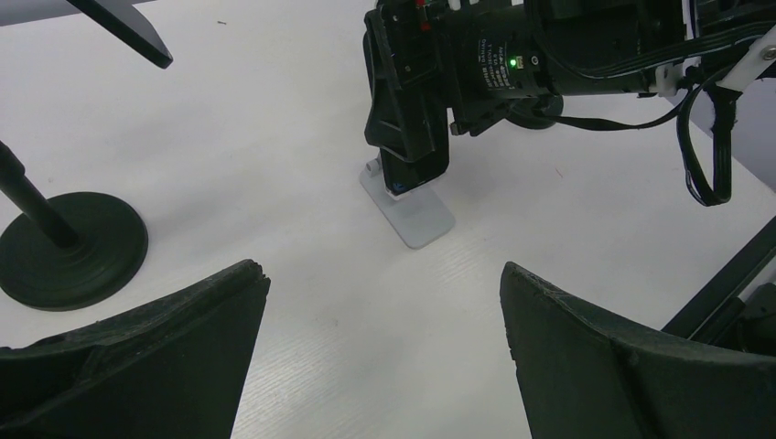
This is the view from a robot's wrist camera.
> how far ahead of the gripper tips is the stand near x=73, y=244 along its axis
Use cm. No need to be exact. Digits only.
12
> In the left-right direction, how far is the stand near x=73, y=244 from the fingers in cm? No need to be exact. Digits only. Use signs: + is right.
-27
